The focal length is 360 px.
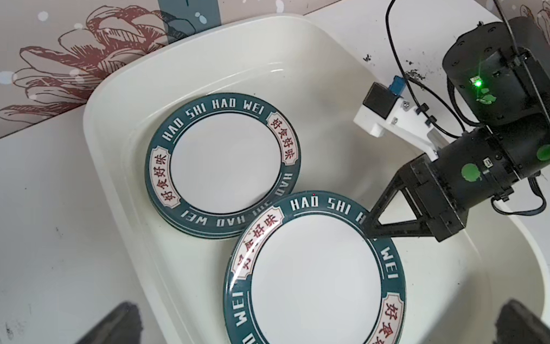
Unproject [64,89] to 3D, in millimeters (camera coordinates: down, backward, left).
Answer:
(-106, -507, 273)

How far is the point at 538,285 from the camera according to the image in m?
0.341

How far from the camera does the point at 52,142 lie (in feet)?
1.603

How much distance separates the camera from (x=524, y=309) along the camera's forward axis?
9.0cm

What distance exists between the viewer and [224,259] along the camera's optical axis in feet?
1.387

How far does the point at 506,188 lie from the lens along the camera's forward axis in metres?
0.306

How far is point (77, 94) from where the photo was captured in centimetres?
52.2

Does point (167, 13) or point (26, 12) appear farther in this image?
point (167, 13)

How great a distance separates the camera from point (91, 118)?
1.311ft

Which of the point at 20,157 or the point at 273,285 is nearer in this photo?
the point at 273,285

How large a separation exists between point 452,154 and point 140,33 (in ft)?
1.397

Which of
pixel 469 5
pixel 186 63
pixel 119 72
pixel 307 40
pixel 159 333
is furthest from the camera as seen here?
pixel 469 5

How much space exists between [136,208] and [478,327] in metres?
0.382

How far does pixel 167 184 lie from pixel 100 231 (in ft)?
0.270

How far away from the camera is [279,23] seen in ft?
1.620

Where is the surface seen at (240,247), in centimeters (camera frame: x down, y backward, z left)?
(6.9, -40.7, 3.4)

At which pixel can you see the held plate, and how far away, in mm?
(315, 299), 406 mm

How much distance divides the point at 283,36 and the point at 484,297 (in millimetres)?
395
